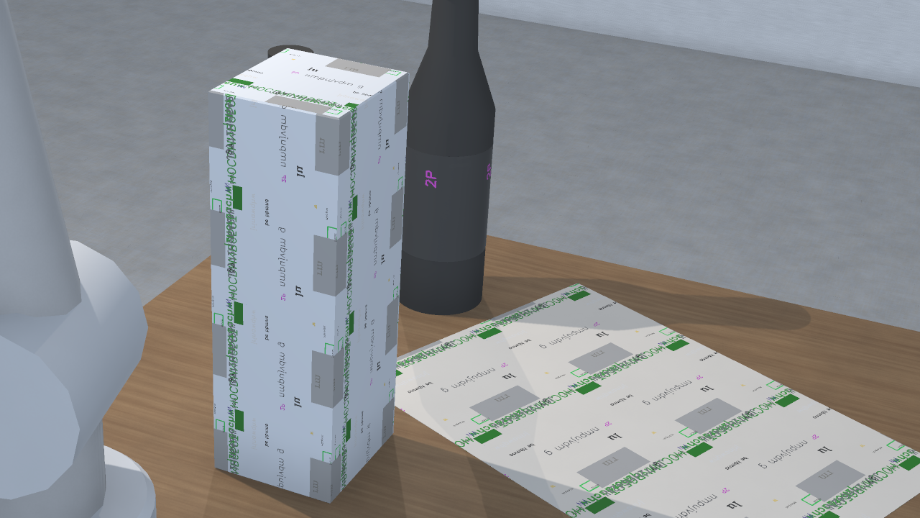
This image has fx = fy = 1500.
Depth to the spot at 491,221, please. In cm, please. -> 260.8 cm
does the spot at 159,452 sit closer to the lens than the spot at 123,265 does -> yes
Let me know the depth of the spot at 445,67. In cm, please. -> 94.6 cm
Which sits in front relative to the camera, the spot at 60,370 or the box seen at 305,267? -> the spot at 60,370
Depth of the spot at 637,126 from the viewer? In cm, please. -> 306.4 cm
